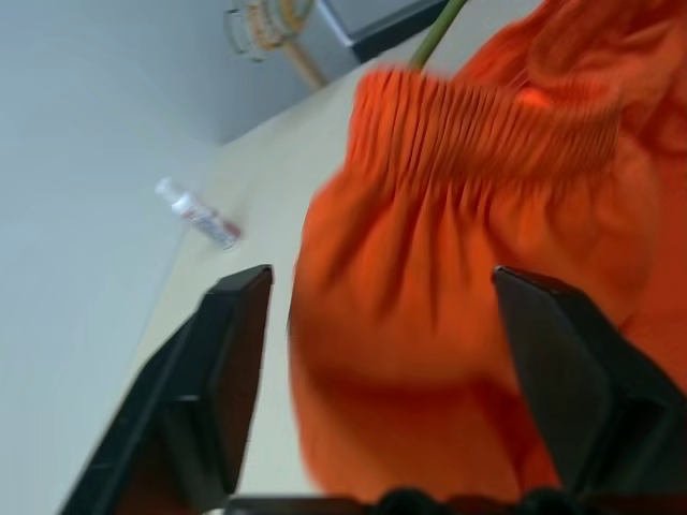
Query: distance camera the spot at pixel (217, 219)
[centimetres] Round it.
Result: Somewhere near 62 centimetres.
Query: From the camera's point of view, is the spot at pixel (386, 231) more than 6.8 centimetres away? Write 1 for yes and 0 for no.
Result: 1
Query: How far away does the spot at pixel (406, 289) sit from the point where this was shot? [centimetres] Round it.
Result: It's 11 centimetres away.
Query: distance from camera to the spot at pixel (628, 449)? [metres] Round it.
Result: It's about 0.07 metres away.
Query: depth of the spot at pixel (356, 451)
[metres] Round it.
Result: Estimated at 0.12 metres.
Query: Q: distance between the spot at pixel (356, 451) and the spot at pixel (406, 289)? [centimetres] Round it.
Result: Somewhere around 5 centimetres.
